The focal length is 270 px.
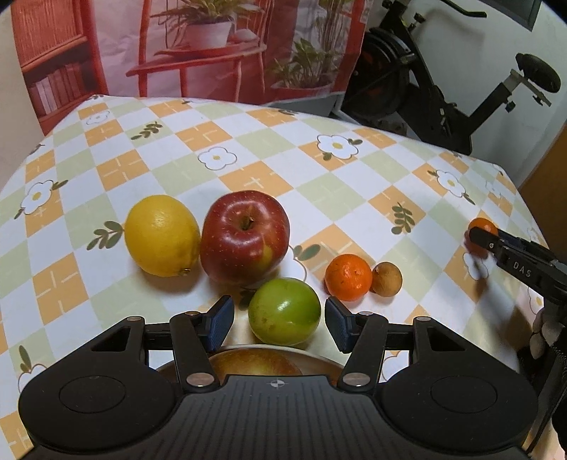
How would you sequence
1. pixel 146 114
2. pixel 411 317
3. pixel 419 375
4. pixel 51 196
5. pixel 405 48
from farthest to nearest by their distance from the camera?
1. pixel 405 48
2. pixel 146 114
3. pixel 51 196
4. pixel 411 317
5. pixel 419 375

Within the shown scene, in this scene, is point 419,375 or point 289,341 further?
point 289,341

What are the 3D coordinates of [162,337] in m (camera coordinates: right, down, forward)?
(-0.045, 0.039, 0.092)

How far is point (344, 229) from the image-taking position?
24.7 cm

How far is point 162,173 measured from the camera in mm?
262

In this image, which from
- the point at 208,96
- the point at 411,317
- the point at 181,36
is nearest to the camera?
the point at 411,317

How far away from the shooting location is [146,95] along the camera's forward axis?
0.618 meters

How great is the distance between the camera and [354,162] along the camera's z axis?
1.030 ft

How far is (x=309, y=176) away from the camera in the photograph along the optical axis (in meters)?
0.286

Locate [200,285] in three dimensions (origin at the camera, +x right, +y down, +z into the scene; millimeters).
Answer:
(-60, 36, 197)

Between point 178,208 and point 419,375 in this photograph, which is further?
point 178,208

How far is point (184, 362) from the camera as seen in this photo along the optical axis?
6.8 cm

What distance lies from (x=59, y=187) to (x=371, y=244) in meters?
0.357

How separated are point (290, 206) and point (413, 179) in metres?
0.183

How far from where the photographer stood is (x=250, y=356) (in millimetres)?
121

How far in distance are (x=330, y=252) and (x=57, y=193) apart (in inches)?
12.28

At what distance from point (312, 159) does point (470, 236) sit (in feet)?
0.688

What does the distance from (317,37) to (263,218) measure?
98.8 cm

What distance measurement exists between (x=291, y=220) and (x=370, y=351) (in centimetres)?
18.0

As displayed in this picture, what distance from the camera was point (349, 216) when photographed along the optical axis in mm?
258

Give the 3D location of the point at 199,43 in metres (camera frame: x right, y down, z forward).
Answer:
(-0.225, -0.562, 0.583)

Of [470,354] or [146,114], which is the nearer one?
[470,354]

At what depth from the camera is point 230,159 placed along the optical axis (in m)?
0.286
